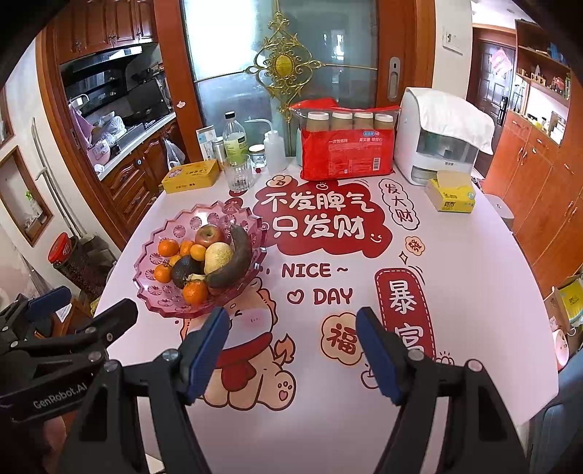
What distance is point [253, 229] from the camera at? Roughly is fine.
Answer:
In this image, the depth of point [253, 229] is roughly 43 cm.
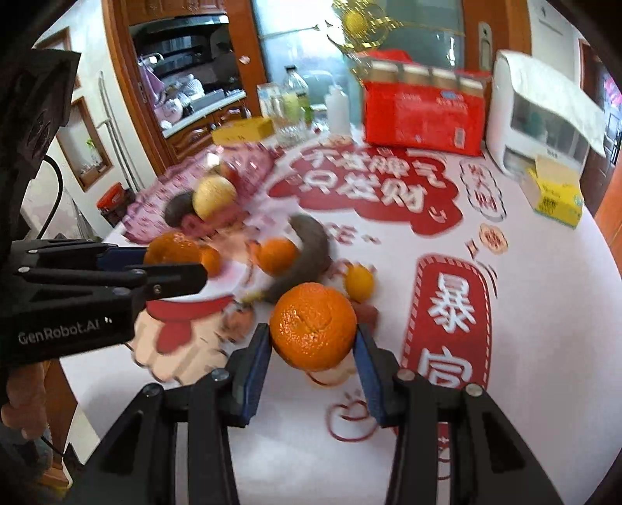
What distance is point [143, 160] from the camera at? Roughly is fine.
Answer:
In this image, the depth of point [143, 160] is roughly 107 cm.
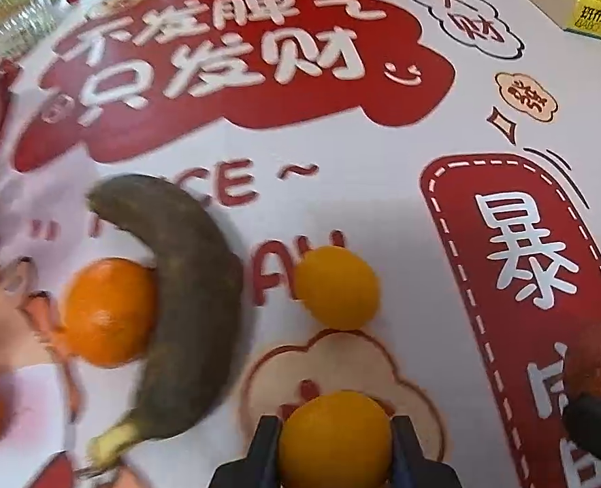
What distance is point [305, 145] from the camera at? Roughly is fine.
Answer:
In this image, the depth of point [305, 145] is roughly 23 cm.
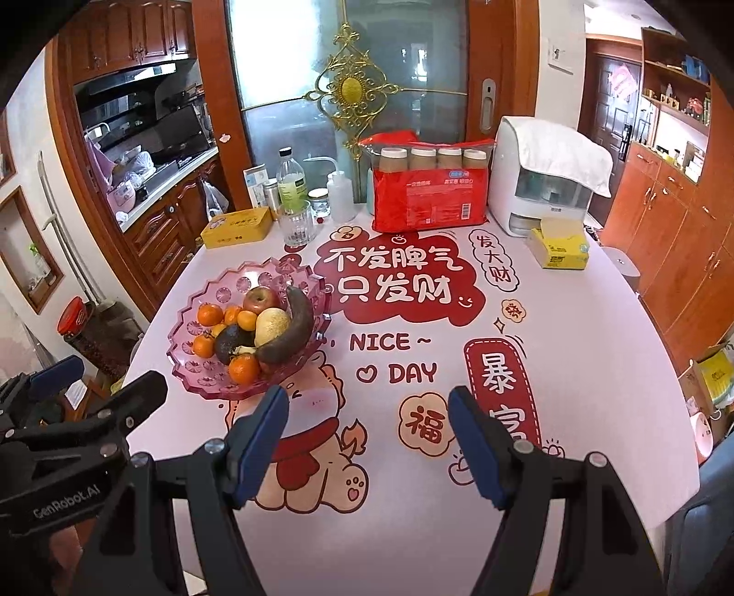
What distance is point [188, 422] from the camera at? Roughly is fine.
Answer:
In this image, the depth of point [188, 422] is roughly 35 cm.
